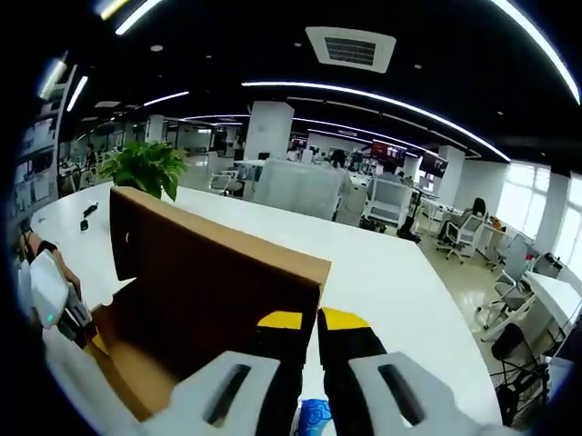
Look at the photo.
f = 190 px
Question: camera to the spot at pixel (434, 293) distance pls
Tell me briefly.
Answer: Looks like 49 cm.

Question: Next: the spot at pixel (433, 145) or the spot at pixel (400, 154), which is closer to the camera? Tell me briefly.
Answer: It looks like the spot at pixel (400, 154) is nearer.

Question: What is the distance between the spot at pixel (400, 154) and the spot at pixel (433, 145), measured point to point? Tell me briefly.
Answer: Straight line: 342 cm.

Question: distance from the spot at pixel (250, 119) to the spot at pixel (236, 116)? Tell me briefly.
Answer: Looks like 47 cm.

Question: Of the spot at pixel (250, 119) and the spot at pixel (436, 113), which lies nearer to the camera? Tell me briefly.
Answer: The spot at pixel (436, 113) is closer to the camera.

